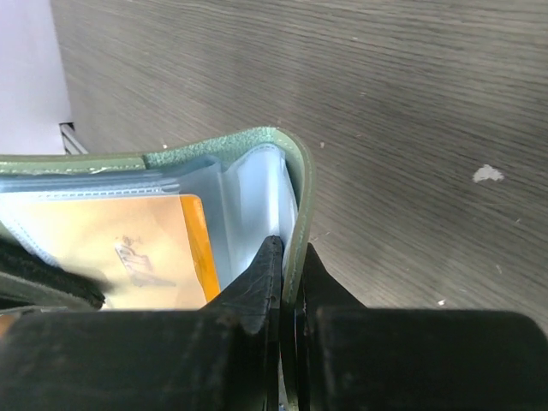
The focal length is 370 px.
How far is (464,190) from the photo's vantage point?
0.457 feet

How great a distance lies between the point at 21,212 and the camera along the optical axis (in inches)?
4.84

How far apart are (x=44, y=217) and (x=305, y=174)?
0.279 feet

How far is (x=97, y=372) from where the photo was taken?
3.2cm

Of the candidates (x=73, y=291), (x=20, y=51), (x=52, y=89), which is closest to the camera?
(x=73, y=291)

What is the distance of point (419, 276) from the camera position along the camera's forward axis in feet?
0.547

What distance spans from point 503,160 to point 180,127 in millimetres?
250

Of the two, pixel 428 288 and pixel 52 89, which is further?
pixel 52 89

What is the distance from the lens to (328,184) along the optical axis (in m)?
0.197

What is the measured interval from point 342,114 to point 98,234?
0.381ft

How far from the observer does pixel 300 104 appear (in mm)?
196

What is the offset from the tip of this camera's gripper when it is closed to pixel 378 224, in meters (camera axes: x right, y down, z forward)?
(0.044, -0.008, 0.028)

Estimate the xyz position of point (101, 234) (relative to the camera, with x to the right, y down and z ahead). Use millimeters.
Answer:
(-58, 10, 128)

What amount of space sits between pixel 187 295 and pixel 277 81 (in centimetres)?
12.3

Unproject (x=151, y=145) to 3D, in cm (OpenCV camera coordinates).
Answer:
(-12.0, -5.9, 37.3)

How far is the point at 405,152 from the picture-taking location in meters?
0.155

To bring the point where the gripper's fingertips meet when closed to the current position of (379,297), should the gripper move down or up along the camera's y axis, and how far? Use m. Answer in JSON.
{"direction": "down", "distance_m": 0.031}

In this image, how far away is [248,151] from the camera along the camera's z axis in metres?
0.121

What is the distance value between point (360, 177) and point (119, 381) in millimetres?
159

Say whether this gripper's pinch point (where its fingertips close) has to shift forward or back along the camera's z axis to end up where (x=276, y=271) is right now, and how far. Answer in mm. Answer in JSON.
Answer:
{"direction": "back", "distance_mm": 43}

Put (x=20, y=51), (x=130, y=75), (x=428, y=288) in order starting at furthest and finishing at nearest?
1. (x=20, y=51)
2. (x=130, y=75)
3. (x=428, y=288)

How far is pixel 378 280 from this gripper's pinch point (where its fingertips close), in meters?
0.064

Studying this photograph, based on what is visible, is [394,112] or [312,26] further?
[312,26]

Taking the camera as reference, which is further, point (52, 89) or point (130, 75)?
point (52, 89)

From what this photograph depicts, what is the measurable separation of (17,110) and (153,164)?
63.2cm

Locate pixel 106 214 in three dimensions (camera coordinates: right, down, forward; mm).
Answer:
(-53, 3, 122)

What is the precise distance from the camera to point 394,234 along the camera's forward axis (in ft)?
0.563
